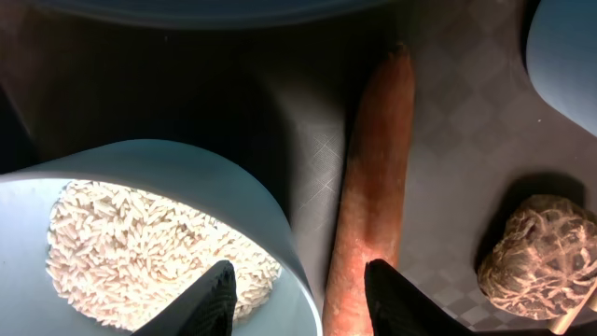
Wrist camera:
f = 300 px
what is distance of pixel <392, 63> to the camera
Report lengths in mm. I'd say 93 mm.
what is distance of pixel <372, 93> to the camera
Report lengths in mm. I'd say 97 mm.
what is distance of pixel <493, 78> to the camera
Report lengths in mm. I'd say 101 mm.
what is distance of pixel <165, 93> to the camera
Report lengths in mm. I'd say 104 mm.
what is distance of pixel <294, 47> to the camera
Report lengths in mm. I'd say 97 mm.
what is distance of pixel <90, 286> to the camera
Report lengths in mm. I'd say 121 mm.
